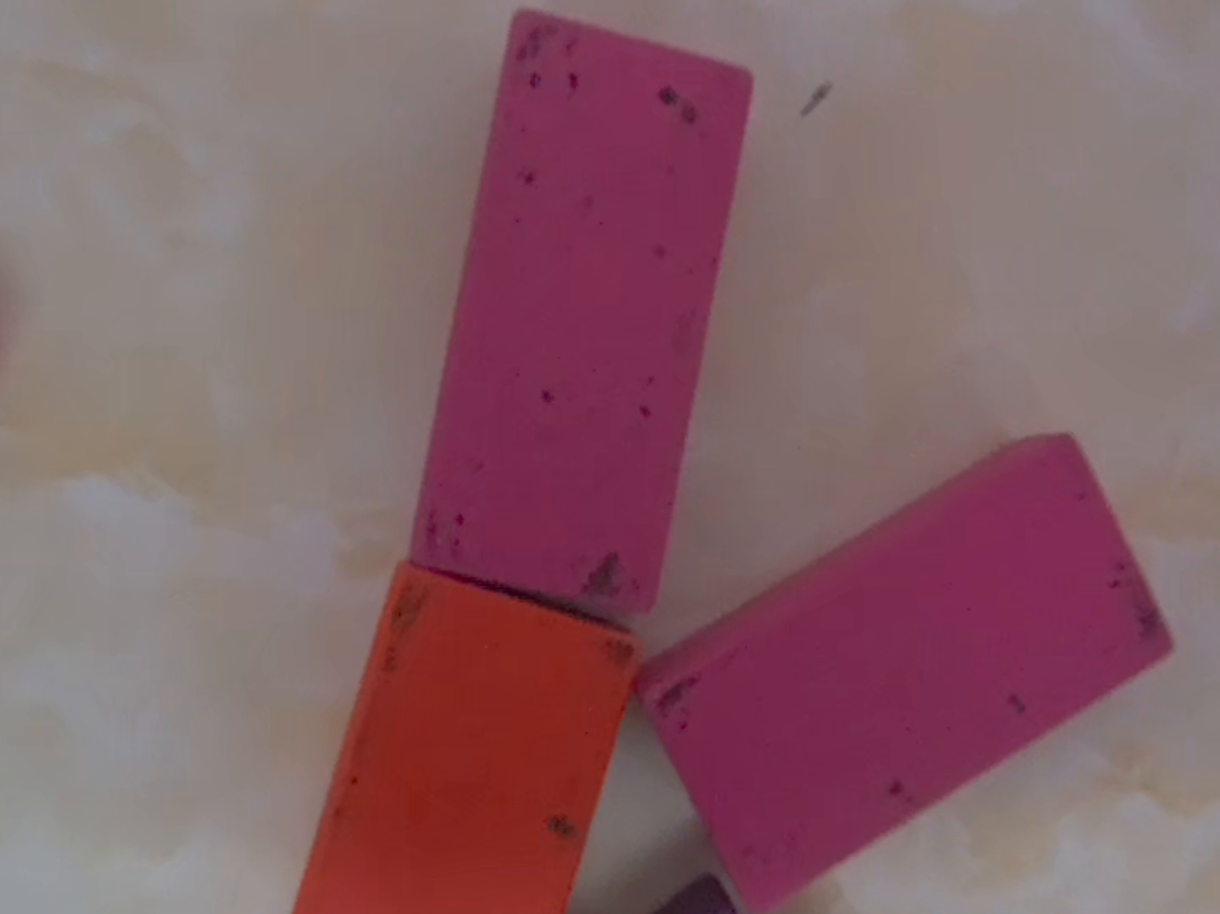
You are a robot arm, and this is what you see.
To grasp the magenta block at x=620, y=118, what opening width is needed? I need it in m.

0.028

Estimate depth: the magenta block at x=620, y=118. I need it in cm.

12.9

